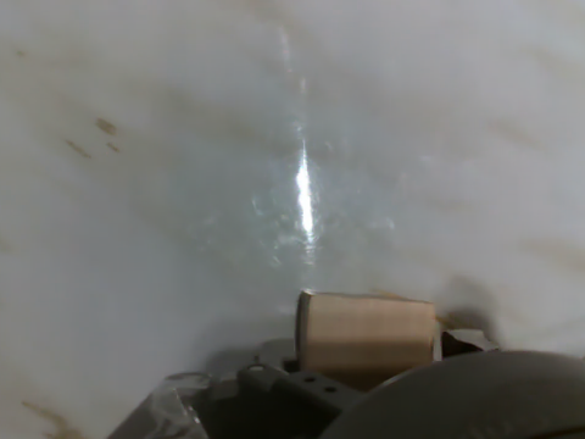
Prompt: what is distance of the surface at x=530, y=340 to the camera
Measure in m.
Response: 0.262

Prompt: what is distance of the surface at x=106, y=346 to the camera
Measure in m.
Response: 0.252

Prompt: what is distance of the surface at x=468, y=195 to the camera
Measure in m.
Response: 0.267

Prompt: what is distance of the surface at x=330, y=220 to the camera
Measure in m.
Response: 0.262

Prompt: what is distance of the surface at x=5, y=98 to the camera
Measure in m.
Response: 0.260

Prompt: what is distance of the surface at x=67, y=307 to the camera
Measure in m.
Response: 0.253

